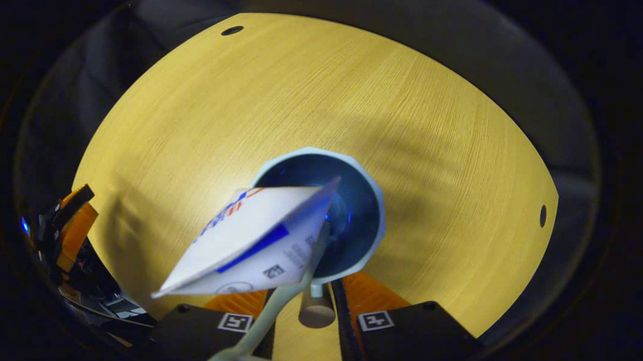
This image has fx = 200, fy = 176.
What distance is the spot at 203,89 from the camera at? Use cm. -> 23.9 centimetres
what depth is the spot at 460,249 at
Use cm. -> 20.1 centimetres
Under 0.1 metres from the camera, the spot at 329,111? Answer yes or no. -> No
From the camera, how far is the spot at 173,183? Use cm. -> 21.1 centimetres
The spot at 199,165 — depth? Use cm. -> 21.7 centimetres
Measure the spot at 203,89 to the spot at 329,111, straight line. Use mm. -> 210 millimetres
